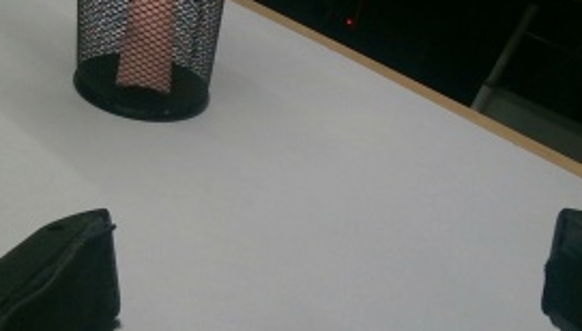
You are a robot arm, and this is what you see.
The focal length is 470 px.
Input: does the point at [224, 76] sit further than 230 millimeters away from the lens
Output: yes
Input: For this image, determine the depth of the point at [417, 3]. Use millimetres. Tell me briefly.
Output: 1702 millimeters from the camera.
Input: Which is nearer in depth, the point at [153, 263] or the point at [97, 1]? Tell me briefly.
Output: The point at [153, 263], I think.
